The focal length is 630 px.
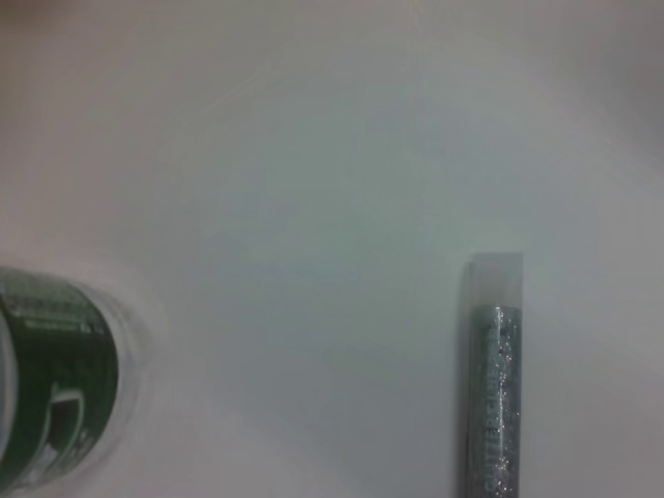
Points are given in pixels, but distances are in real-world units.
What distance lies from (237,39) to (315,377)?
0.384 feet

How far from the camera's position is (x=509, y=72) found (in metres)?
0.211

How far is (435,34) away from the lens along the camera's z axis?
0.704ft

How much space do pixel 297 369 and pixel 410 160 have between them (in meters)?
0.077

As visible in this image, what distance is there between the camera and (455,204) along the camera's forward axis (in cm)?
20.5

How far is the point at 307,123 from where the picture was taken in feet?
0.696

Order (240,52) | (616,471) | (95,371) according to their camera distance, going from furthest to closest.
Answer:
1. (240,52)
2. (616,471)
3. (95,371)

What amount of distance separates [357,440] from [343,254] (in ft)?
0.191

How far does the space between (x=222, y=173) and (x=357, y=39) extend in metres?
0.065

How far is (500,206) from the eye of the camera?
8.05 inches

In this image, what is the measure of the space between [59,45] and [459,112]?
0.139 metres

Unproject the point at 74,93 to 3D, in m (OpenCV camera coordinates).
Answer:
(-0.086, -0.054, 0.218)

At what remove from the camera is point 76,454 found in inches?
6.36

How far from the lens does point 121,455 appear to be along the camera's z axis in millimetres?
199

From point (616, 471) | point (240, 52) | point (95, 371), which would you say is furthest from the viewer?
point (240, 52)

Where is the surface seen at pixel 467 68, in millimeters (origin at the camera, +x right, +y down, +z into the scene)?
(47, -61, 212)

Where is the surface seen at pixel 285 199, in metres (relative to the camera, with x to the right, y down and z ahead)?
(-0.013, -0.017, 0.208)

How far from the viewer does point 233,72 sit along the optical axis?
0.216m

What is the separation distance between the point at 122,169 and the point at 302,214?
0.062m

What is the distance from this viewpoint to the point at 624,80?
0.209 m

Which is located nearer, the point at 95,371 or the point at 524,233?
the point at 95,371

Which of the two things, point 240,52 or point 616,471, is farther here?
point 240,52
